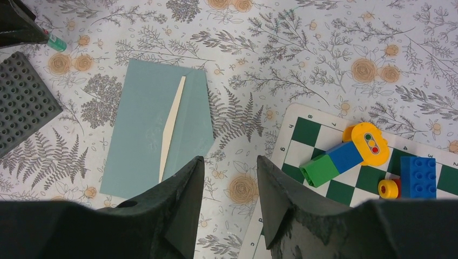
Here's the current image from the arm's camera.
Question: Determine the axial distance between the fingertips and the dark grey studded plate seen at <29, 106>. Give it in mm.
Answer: 189 mm

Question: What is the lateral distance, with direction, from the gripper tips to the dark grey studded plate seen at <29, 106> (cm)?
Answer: left 33 cm

